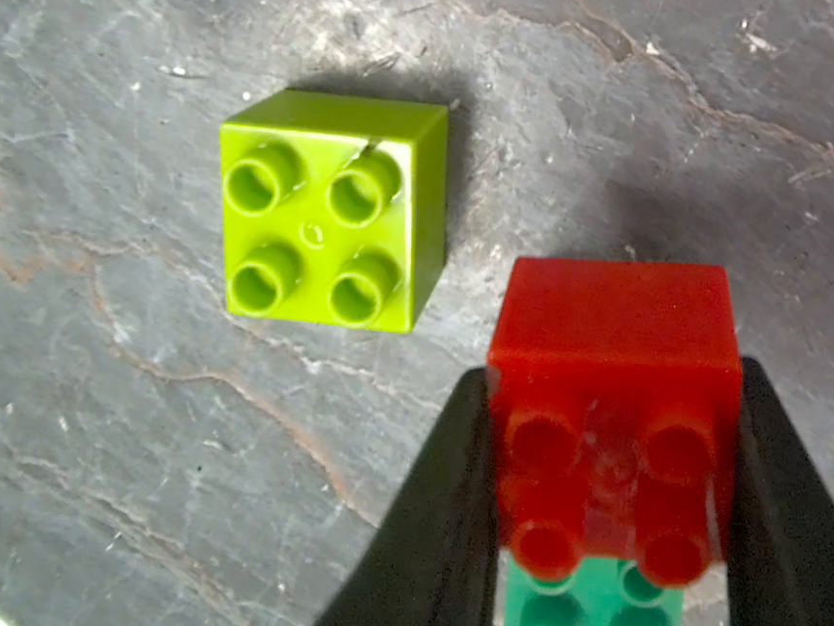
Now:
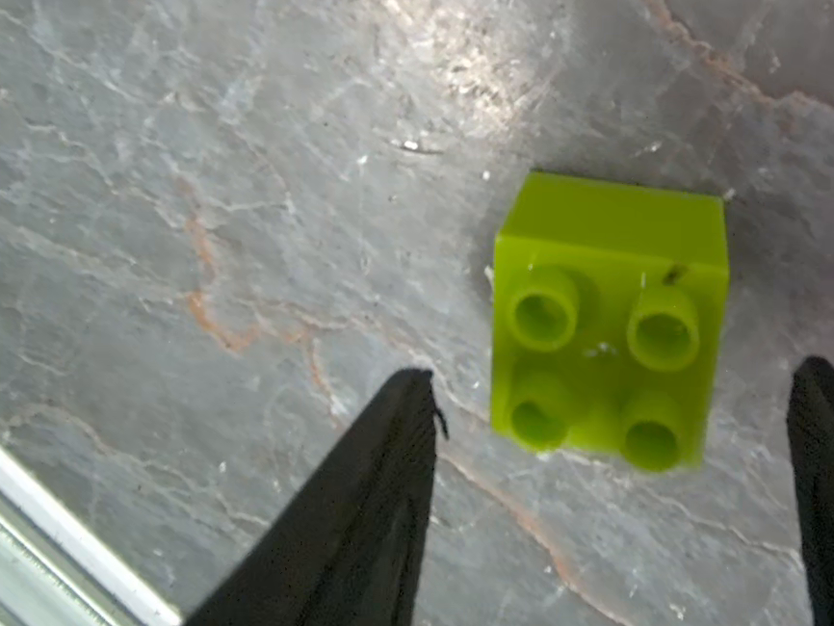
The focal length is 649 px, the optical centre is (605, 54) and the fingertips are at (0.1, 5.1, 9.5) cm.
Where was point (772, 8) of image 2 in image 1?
out of view
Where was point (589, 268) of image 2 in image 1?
[297, 144]
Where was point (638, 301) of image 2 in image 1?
[337, 170]
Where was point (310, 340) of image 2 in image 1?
[92, 267]
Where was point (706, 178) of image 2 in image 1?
[434, 90]
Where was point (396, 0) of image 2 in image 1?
out of view
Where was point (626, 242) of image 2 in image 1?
[334, 126]
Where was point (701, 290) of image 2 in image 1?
[389, 158]
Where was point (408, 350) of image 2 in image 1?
[184, 270]
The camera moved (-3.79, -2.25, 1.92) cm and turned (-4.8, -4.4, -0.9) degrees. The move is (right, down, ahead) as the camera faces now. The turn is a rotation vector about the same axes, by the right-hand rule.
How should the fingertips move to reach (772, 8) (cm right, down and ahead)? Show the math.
Match in image 1: out of view, so can't triangulate
Estimated depth ≈ 9.3 cm
Right of the camera = (x − centre x) × depth / focal length = (772 − 605) × 9.3 / 649 = 2.4 cm
Down from the camera = (y − centre y) × depth / focal length = (8 − 54) × 9.3 / 649 = -0.7 cm
Offset = (right, down, depth) − fingertips = (2.4, -0.7, 9.3) − (0.1, 5.1, 9.5) = (2.3, -5.8, -0.2) cm
Between the fingers? no
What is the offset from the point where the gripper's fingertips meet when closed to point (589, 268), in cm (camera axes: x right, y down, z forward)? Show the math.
Match in image 1: (297, 144)
Lens distortion: small
Without the rotation = (297, 144) rotated by (4.8, 4.4, 0.9) degrees = (357, 83)
Shift in x = 357 − 589 = -232 px
Pixels from centre = 357 − 605 = -248 px
Depth = (focal length × move right − pixels from centre × move ahead) / shift = (649 × (-3.79) − (-248) × 1.92) / (-232) = (-2459.71 − (-476.16)) / (-232) = -1983.55 / (-232) = 8.5 cm
Right of the camera ≈ -0.2 cm
Down from the camera ≈ 2.6 cm
Offset = (right, down, depth) − fingertips = (-0.2, 2.6, 8.5) − (0.1, 5.1, 9.5) = (-0.3, -2.5, -1.0) cm
Between the fingers? no
